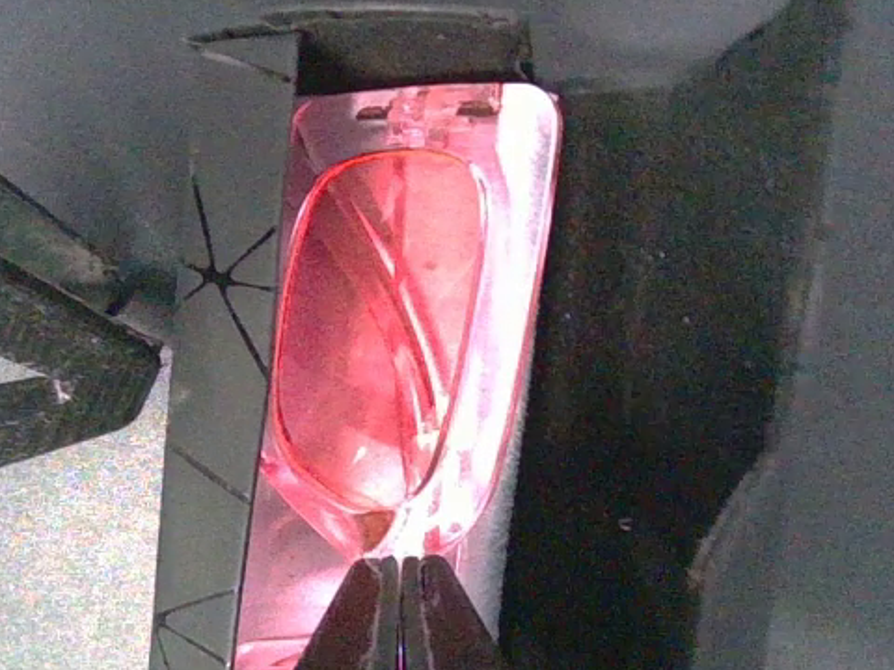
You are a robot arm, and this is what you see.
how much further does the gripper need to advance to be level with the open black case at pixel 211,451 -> Around 1.3 cm
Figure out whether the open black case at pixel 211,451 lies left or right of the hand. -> Left
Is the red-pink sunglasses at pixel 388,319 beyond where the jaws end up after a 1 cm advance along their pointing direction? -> Yes
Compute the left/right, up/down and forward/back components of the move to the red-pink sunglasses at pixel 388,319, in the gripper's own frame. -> Left by 0.2 cm, up by 2.9 cm and forward by 2.3 cm
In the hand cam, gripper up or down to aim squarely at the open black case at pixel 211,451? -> Up
